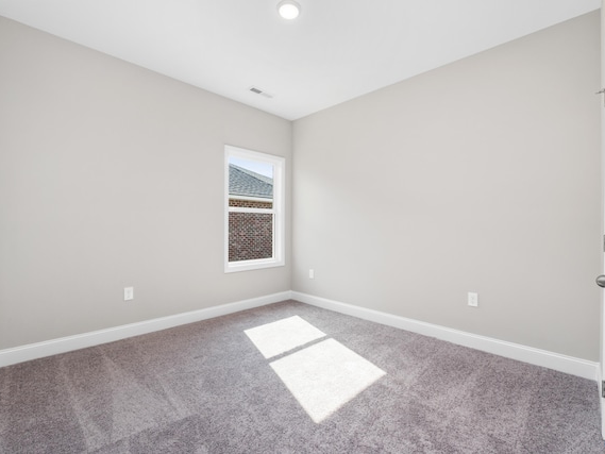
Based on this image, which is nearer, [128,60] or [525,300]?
[525,300]

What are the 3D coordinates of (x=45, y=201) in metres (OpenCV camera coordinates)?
(-2.10, -0.21, 2.55)

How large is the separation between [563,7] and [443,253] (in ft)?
6.62

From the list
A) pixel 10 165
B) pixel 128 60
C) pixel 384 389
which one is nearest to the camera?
pixel 384 389

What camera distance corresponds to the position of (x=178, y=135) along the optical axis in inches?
131

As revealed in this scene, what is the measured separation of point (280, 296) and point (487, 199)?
2.86m

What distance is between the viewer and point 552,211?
2.29 meters

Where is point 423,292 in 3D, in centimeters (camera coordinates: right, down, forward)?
(122, 66, 303)

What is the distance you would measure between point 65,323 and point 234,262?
5.83 feet

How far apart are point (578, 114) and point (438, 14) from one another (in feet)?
4.12

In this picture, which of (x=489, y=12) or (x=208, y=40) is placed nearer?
(x=489, y=12)

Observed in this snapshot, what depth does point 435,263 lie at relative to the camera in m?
2.94

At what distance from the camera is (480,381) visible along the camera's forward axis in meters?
2.13

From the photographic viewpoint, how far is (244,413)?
179 centimetres

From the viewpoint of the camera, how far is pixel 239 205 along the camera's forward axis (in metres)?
4.02

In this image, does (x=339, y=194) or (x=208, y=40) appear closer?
(x=208, y=40)

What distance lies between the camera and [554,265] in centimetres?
228

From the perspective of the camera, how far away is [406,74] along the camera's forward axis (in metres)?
3.09

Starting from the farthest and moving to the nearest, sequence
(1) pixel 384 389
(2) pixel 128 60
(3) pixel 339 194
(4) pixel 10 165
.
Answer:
(3) pixel 339 194 → (2) pixel 128 60 → (4) pixel 10 165 → (1) pixel 384 389

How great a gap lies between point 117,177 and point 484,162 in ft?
11.0

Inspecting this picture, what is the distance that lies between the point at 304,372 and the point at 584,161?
2.55 metres

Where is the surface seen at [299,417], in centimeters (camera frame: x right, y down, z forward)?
(-2, 108, 174)

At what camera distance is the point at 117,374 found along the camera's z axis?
2.26 meters
